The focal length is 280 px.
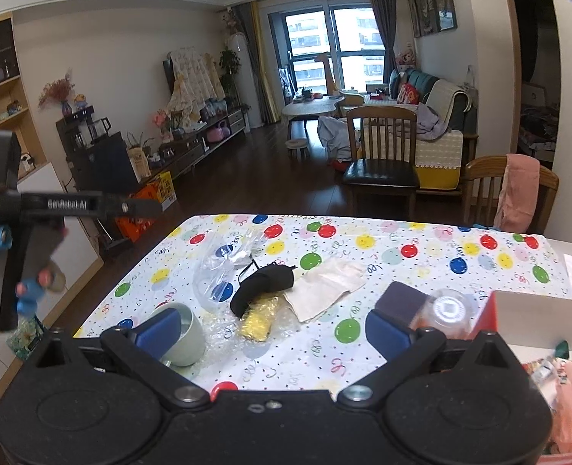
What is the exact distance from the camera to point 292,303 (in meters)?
0.465

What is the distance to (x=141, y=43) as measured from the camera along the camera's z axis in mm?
2506

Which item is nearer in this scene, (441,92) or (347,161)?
(441,92)

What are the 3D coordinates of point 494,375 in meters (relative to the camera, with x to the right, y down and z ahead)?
(0.055, 0.036, 0.052)

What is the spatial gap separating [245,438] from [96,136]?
2.813 m

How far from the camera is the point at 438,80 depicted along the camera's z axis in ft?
6.972

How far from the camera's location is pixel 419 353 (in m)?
0.071

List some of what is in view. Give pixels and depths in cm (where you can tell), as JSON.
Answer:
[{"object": "clear bag", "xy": [223, 267]}, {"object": "cream cloth", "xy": [329, 286], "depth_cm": 48.6}, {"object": "red-and-white box", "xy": [529, 313]}, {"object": "capped bottle", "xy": [449, 313], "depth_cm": 20.4}, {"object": "green cup", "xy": [187, 336]}]

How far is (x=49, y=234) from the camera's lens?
0.664 feet

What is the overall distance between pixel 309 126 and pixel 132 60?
2.634 meters

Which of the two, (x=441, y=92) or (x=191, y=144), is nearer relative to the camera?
(x=441, y=92)

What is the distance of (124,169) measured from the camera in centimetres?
223.6

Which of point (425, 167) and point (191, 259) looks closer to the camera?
point (191, 259)

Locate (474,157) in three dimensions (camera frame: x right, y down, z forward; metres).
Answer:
(1.374, -0.560, 1.694)

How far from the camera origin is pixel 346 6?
3.542m

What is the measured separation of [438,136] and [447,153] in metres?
0.141

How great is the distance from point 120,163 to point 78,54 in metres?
1.268

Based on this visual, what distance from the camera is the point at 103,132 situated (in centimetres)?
210.9
